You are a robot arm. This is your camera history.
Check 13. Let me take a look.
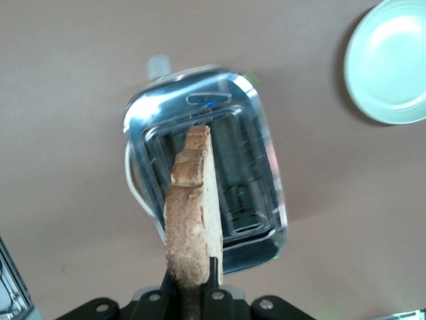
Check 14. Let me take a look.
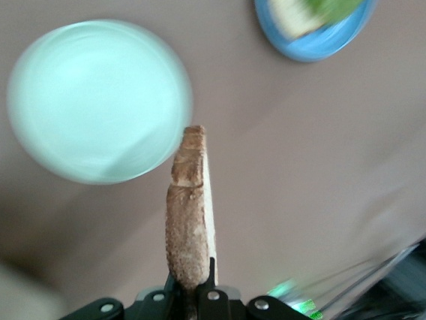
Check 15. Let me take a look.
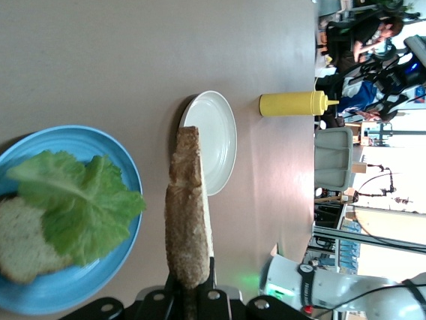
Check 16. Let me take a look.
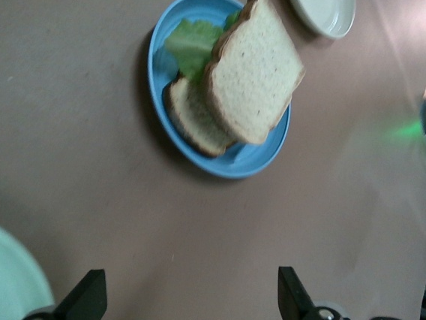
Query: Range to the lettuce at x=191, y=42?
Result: 26.5 centimetres
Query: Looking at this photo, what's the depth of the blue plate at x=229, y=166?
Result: 32.3 centimetres
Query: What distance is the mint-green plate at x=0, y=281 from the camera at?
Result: 18.7 centimetres
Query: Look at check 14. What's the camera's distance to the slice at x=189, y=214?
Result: 12.7 centimetres
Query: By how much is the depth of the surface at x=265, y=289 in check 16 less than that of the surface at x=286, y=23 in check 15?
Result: 64.3 centimetres
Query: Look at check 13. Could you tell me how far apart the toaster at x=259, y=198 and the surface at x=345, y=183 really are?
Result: 26.3 centimetres
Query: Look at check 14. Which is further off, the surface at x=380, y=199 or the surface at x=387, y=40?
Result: the surface at x=380, y=199
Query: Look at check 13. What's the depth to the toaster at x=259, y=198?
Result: 34.0 centimetres
